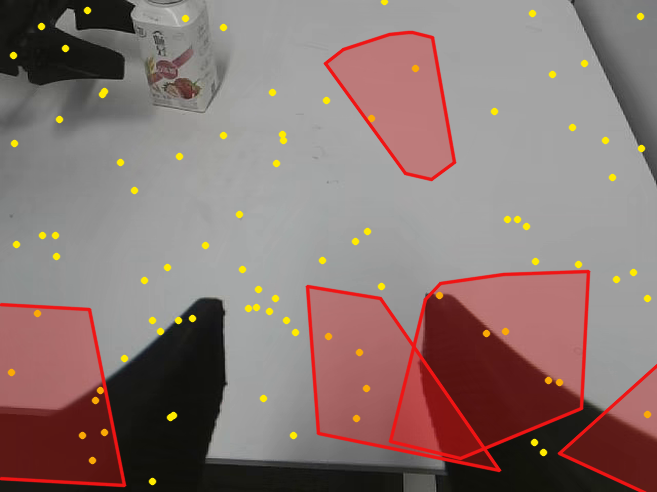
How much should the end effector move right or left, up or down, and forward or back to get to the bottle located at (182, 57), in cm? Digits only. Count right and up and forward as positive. -12.0, +2.5, +37.3
